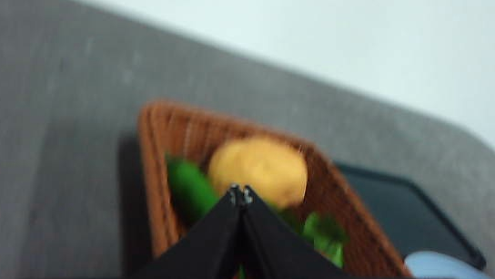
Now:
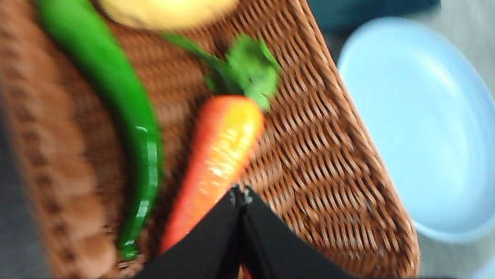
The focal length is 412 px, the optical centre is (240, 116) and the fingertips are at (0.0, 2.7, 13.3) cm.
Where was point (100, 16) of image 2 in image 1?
[208, 183]
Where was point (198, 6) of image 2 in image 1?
[278, 185]
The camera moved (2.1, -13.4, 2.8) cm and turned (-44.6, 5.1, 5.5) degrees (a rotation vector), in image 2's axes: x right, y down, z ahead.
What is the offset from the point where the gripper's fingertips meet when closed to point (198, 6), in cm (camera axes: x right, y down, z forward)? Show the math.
Same point in image 1: (278, 185)
Lens distortion: small
Corrected for the turn = (278, 185) rotated by (44.6, -5.1, -5.5) degrees = (233, -176)
Disparity in y = -176 − 6 = -182 px
Pixels from centre = -176 − 116 = -292 px
Depth = (focal length × move down − pixels from centre × move ahead) / disparity = (412 × (-13.4) − (-292) × 2.8) / (-182) = (-5520.8 − (-817.6)) / (-182) = -4703.2 / (-182) = 25.8 cm
Right of the camera = (x − centre x) × depth / focal length = (198 − 240) × 25.8 / 412 = -2.6 cm
Down from the camera = (y − centre y) × depth / focal length = (6 − 116) × 25.8 / 412 = -6.9 cm
From the fingertips = (right, down, depth) − fingertips = (-2.6, -6.9, 25.8) − (0.0, 2.7, 13.3) = (-2.6, -9.6, 12.5) cm
Between the fingers? no
